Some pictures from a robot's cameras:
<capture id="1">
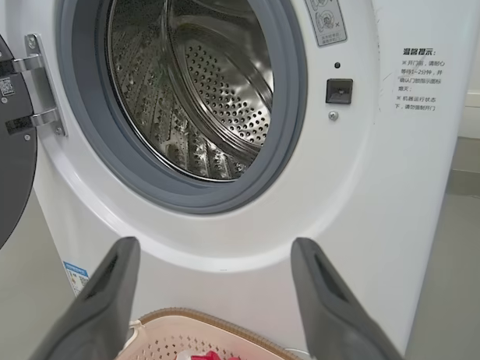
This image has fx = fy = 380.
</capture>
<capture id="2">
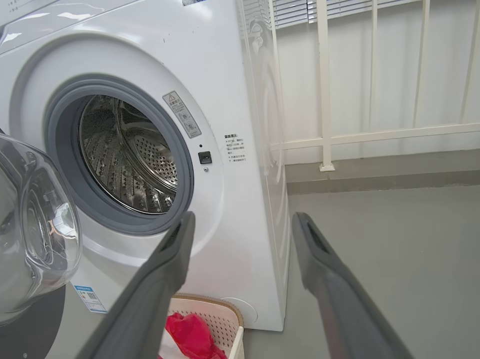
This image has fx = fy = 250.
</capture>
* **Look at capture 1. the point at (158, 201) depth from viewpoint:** 53cm
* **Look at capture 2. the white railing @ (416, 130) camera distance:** 119cm
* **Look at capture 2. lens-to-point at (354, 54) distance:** 120cm
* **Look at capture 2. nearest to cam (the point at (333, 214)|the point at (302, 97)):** the point at (333, 214)
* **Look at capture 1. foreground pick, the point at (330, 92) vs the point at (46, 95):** the point at (330, 92)
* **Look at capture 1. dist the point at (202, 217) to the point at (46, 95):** 28cm
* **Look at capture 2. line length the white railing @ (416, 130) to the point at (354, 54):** 46cm
